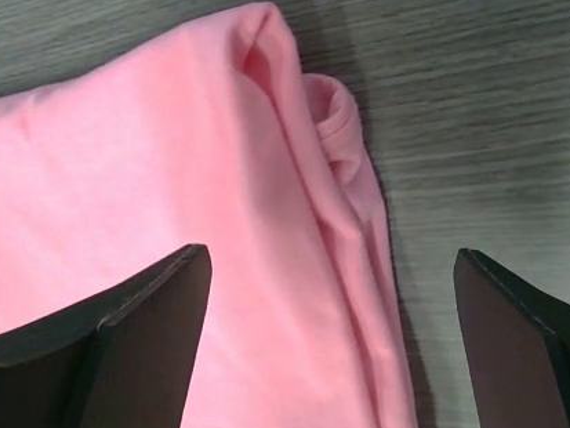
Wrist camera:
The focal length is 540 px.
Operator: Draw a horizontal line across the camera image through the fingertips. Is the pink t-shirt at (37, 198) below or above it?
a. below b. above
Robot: b. above
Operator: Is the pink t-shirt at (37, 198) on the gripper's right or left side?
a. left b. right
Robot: a. left
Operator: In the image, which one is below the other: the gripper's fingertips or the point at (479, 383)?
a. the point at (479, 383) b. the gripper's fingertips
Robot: a. the point at (479, 383)
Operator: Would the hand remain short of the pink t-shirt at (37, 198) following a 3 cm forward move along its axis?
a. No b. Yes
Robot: b. Yes
